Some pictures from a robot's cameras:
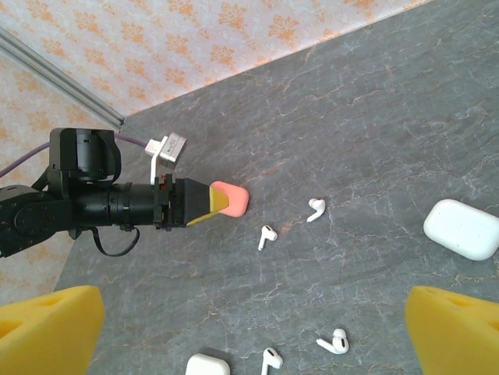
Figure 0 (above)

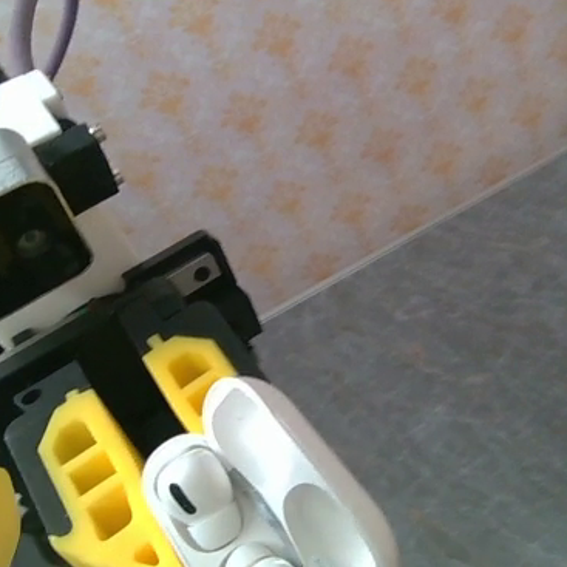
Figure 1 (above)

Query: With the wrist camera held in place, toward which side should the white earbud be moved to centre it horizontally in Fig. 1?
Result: Right.
